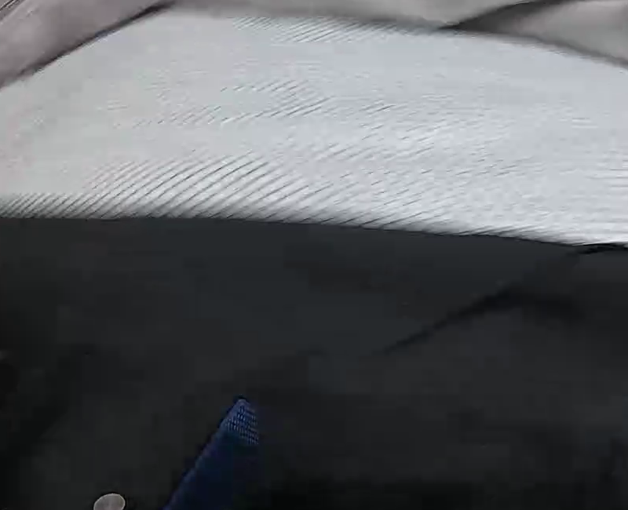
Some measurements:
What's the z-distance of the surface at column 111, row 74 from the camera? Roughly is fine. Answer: about 0.47 m
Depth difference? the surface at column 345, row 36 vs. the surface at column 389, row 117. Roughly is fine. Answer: about 0.10 m
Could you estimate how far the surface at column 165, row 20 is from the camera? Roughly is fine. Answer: about 0.54 m
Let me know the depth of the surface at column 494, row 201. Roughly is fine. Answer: about 0.26 m
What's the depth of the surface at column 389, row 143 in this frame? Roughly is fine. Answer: about 0.31 m
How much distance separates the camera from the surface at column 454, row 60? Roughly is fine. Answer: about 0.38 m
